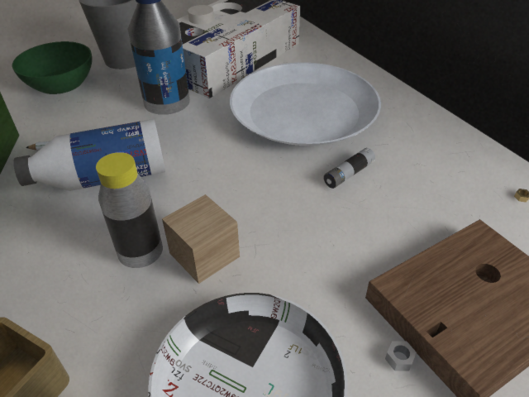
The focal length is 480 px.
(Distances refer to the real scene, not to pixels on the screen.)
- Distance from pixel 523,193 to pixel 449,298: 190 mm
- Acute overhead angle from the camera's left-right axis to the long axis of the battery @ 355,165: 42 degrees
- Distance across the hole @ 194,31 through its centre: 26 mm
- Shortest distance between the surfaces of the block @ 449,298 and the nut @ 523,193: 78 mm
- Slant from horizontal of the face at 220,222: 0 degrees
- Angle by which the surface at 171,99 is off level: 90 degrees
